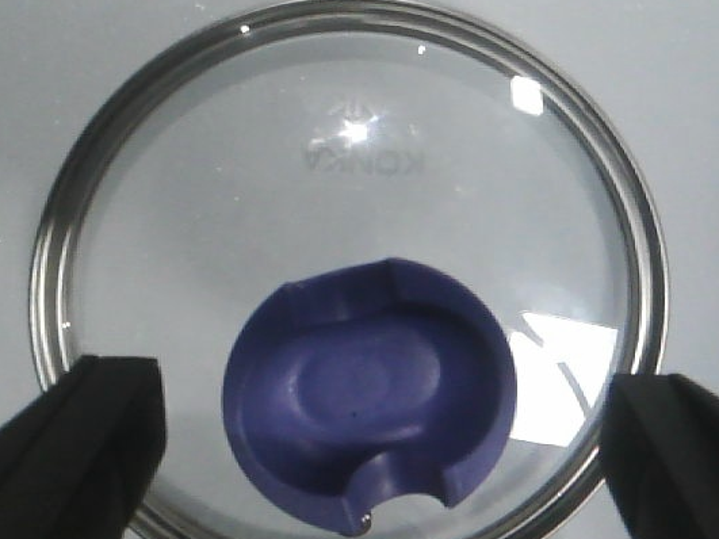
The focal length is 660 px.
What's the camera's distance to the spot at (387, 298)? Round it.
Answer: 14 cm
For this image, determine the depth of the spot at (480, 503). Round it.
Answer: 21 cm
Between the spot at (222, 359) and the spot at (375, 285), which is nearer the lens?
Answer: the spot at (375, 285)
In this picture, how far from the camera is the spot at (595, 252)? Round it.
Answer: 19 cm
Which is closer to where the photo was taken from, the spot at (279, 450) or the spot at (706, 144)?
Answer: the spot at (279, 450)
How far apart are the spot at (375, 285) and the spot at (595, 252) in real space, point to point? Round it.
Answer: 9 cm
